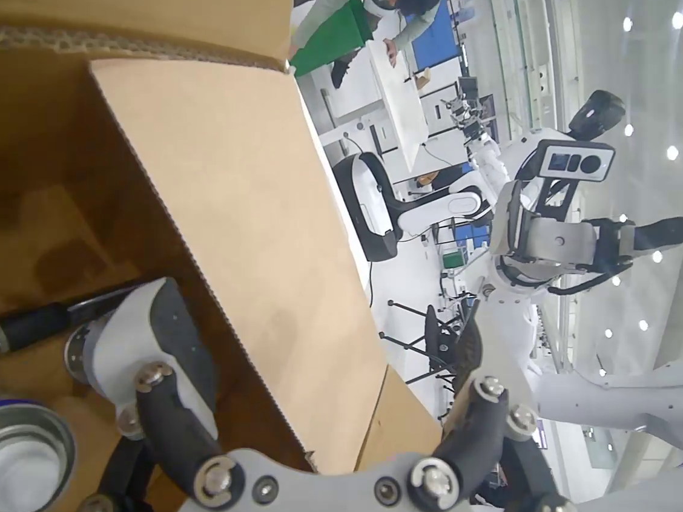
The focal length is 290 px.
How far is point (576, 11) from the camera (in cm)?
381.7
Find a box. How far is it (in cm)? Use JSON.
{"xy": [171, 192], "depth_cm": 9.8}
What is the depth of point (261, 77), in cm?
14.4
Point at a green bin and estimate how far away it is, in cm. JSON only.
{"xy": [344, 32], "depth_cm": 146.1}
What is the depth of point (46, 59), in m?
0.072
